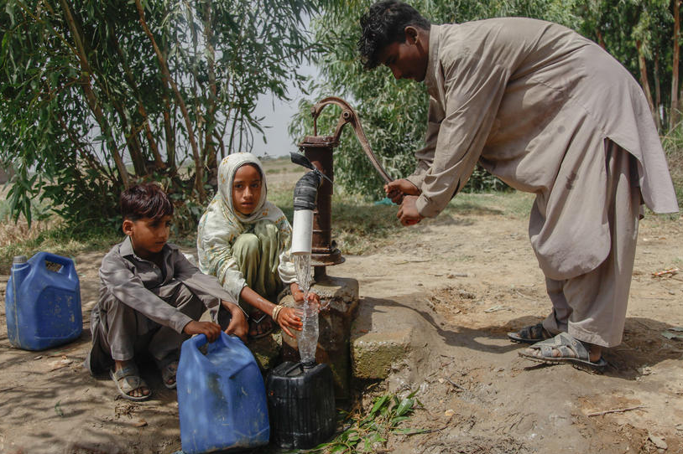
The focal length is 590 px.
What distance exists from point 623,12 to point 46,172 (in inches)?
424

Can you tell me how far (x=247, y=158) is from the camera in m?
2.85

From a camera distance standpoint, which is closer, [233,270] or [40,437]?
[40,437]

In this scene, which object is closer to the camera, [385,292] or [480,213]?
[385,292]

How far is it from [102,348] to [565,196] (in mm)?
2161

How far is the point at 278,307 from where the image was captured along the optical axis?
2.62 m

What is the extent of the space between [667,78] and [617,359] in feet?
38.7

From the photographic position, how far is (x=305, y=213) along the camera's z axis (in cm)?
239

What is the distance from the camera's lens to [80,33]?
5207 mm

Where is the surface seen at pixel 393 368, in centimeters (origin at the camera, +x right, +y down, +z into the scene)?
(24, 65, 271)

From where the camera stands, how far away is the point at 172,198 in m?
5.79

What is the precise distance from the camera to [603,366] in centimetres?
241

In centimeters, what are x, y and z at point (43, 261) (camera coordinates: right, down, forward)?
(-154, 18, 310)

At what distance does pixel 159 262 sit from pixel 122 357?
0.45 m

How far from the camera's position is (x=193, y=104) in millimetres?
5623

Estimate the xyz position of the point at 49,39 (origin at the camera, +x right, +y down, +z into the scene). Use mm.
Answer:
(-2466, -1583, 5028)

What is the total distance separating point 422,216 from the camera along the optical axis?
254cm

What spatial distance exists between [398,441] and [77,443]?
1269mm

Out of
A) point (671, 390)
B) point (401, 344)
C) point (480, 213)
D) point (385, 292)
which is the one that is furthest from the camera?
point (480, 213)

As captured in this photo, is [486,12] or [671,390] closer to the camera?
[671,390]

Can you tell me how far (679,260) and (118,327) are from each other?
3.87m

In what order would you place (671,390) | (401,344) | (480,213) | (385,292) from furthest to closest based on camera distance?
(480,213) → (385,292) → (401,344) → (671,390)

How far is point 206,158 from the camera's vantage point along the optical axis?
585 centimetres
